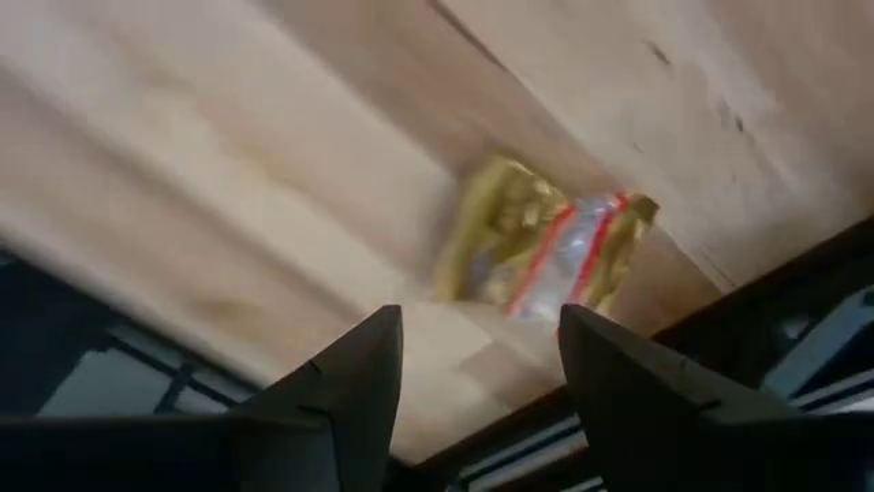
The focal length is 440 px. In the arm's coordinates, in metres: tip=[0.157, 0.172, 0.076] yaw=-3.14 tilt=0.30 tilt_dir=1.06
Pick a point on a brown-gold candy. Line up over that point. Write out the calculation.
Brown-gold candy: at (548, 246)
Where the gripper would land: (503, 171)
Gap right in the picture ≈ 0.021 m
Gap up in the picture ≈ -0.033 m
Picture right, in the arm's axes = (cos(yaw), sin(yaw)) = (cos(-3.14), sin(-3.14)) = (-1.000, -0.002)
Picture up, in the arm's axes = (-sin(yaw), cos(yaw)) = (0.002, -1.000)
Move = gap right × picture right + gap up × picture up = 0.021 × (-1.000, -0.002) + (-0.033) × (0.002, -1.000) = (-0.021, 0.033) m
New position = tip + move = (0.157, 0.172) + (-0.021, 0.033) = (0.136, 0.205) m
Distance to move = √((-0.021)² + 0.033²) = 0.039 m
Already lined up (within 0.02 m)? 0.039 ≥ 0.02, so no
